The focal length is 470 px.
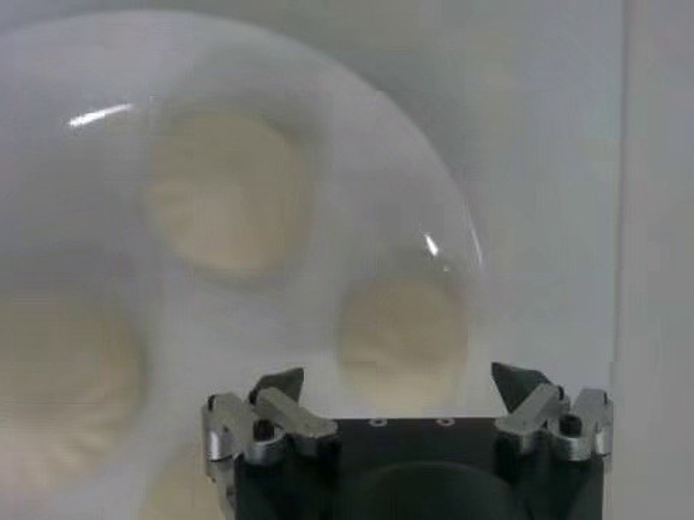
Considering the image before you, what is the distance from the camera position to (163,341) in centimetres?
24.2

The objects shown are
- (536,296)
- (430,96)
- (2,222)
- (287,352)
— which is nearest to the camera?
(2,222)

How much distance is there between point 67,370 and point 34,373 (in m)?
0.01

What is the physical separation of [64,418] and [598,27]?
0.44 meters

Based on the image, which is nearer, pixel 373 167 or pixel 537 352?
pixel 373 167

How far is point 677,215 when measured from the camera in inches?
15.40

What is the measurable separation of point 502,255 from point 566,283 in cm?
6.7

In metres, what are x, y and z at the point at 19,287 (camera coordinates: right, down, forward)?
(-0.146, 0.012, 0.219)

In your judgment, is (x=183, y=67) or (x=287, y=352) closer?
(x=183, y=67)

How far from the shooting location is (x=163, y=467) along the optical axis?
242mm

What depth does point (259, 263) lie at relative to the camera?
260 mm

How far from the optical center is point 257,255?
26.0cm

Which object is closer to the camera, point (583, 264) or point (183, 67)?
point (183, 67)

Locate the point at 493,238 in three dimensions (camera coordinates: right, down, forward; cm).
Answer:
(10.4, -1.5, 32.3)

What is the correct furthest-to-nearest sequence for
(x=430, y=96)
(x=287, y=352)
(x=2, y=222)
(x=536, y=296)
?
(x=536, y=296), (x=430, y=96), (x=287, y=352), (x=2, y=222)

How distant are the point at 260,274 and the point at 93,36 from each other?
0.431ft

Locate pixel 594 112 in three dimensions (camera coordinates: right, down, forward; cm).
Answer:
(19.6, -11.7, 35.8)

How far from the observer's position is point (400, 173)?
0.28 m

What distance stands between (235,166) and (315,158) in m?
0.04

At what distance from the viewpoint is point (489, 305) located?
0.32 metres

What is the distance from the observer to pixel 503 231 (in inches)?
12.86

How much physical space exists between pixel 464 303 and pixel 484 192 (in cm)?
8.1

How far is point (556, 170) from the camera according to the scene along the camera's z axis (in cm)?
34.4
